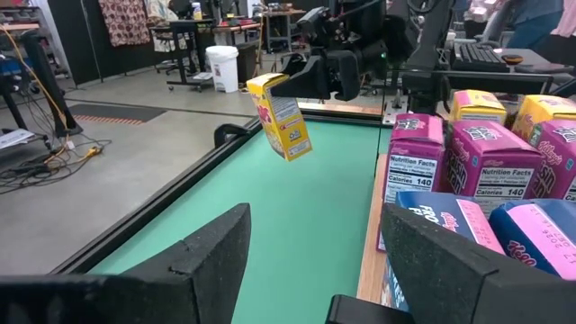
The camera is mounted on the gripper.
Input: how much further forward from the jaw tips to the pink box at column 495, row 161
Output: Approximately 9.8 centimetres.
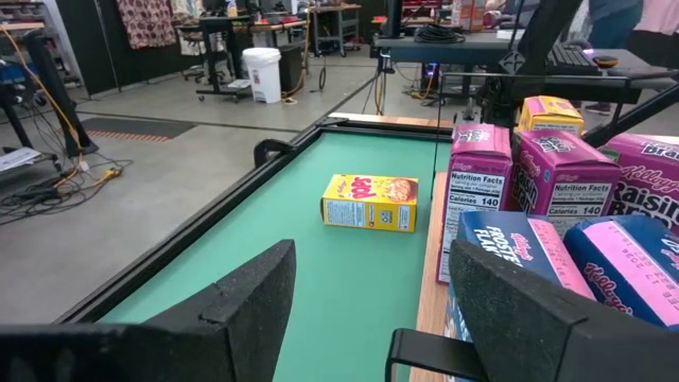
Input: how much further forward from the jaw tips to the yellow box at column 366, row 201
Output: Approximately 30.6 centimetres.
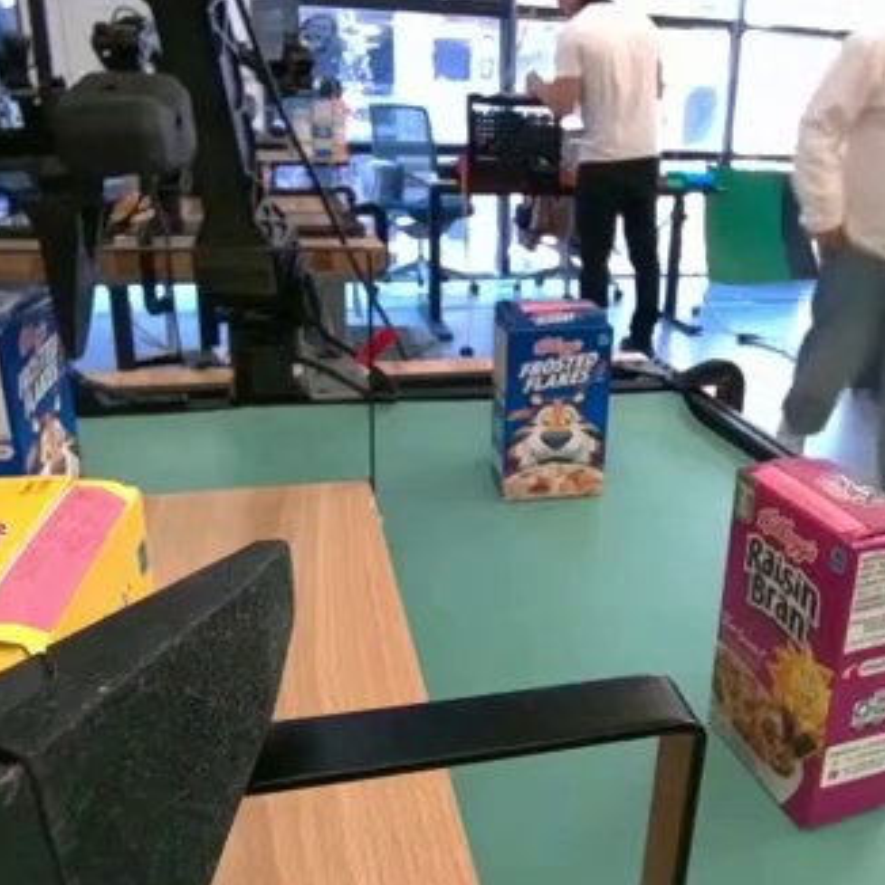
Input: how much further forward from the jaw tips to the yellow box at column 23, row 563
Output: Approximately 4.2 centimetres.
